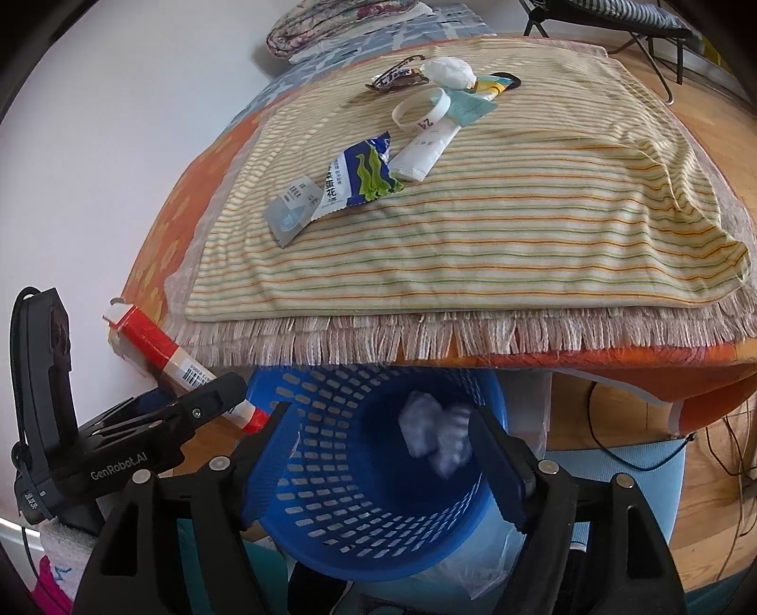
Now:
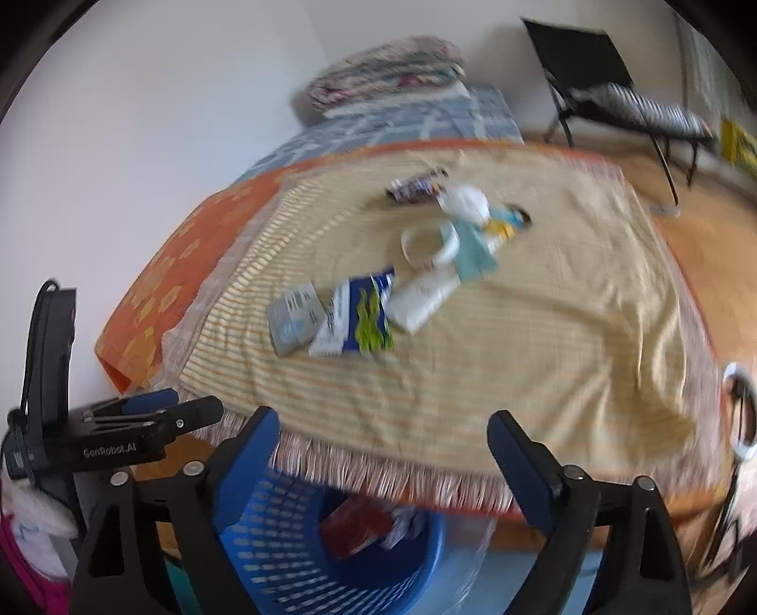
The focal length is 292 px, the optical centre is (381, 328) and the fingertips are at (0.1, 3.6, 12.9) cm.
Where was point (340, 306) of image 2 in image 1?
[338, 174]
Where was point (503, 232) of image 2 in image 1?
[495, 90]
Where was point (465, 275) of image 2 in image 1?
[465, 122]
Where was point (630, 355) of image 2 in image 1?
[659, 183]
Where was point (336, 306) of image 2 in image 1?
[334, 176]
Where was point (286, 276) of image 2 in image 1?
[280, 180]
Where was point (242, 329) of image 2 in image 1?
[241, 241]
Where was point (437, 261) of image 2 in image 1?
[433, 116]
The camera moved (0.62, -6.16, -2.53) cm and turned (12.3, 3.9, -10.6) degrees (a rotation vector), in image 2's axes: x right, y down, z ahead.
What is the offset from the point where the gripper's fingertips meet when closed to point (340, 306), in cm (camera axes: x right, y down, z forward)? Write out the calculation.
Match in image 1: (338, 174)
Lens distortion: too large to triangulate
Depth: about 25.1 cm
Right of the camera = (x - centre x) * depth / focal length = (340 - 381) * 25.1 / 292 = -3.5 cm
Down from the camera = (y - centre y) * depth / focal length = (306 - 328) * 25.1 / 292 = -1.9 cm
Offset = (right, down, depth) - fingertips = (-3.5, -1.9, 25.1) - (0.1, 3.6, 12.9) = (-3.6, -5.5, 12.2) cm
Between the fingers? no
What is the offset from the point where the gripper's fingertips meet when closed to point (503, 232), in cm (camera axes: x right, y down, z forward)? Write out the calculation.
Match in image 1: (495, 90)
Lens distortion: too large to triangulate
Depth: about 26.8 cm
Right of the camera: about 12.5 cm
Down from the camera: about -9.8 cm
Offset = (right, down, depth) - fingertips = (12.5, -9.8, 26.8) - (0.1, 3.6, 12.9) = (12.4, -13.4, 13.9) cm
Between the fingers? no
